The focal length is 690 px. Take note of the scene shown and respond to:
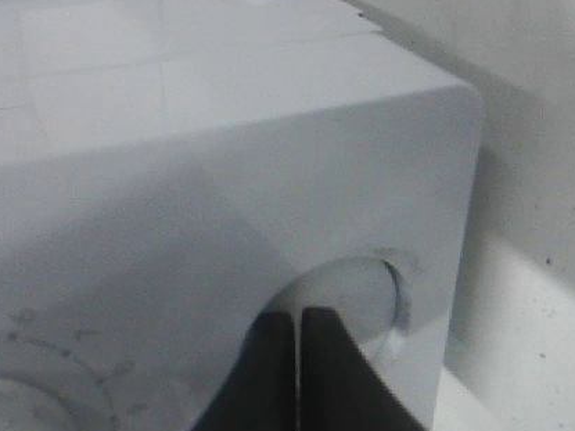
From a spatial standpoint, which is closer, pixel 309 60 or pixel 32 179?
pixel 32 179

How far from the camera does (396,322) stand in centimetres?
13.3

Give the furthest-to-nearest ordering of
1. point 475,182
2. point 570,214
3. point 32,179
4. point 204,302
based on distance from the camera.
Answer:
point 475,182
point 570,214
point 204,302
point 32,179

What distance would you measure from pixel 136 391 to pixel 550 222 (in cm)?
8.3

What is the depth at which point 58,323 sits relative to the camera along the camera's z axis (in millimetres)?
97

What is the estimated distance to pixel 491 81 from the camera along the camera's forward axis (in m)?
0.143

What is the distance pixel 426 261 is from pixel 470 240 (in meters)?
0.033

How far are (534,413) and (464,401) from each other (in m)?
0.023

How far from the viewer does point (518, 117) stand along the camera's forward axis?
0.138 metres

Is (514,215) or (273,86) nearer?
(273,86)

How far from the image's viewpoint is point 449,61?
0.153 meters

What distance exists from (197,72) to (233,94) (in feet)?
0.034

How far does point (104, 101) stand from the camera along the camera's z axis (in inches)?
3.98

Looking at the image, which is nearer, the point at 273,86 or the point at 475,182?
the point at 273,86

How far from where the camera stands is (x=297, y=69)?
11.8cm

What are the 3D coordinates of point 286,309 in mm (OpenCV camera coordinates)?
(0, 16, 118)

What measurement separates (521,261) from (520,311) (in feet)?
0.037

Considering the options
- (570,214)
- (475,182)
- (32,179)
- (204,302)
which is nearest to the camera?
(32,179)

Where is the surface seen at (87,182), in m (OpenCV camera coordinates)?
(-0.026, -0.004, 0.090)

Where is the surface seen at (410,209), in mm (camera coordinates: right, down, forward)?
(22, -1, 121)

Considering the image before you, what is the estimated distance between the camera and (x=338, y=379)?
0.310 ft

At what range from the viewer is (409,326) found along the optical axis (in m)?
0.136

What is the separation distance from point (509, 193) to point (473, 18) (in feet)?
0.122
